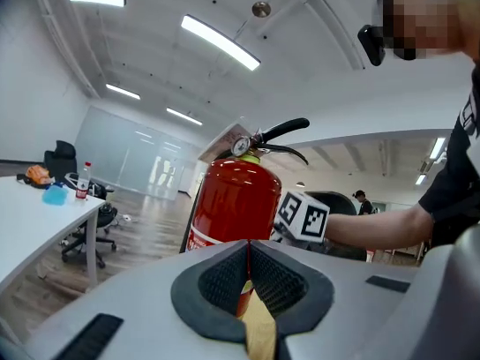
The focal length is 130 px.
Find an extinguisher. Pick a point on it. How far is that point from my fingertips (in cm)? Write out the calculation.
Where the fingertips would meet: at (257, 236), depth ~ 11.0 cm
Extinguisher: at (236, 204), depth ~ 16.5 cm
Forward = object depth - fingertip depth = 16.5 - 11.0 = 5.5 cm
Right of the fingertips ~ -2.3 cm
Down from the fingertips ~ -1.7 cm
Distance = sqrt(forward**2 + right**2 + down**2) = sqrt(5.5**2 + (-2.3)**2 + (-1.7)**2) = 6.2 cm
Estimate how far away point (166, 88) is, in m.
3.574
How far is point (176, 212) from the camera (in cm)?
334.4
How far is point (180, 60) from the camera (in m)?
2.516
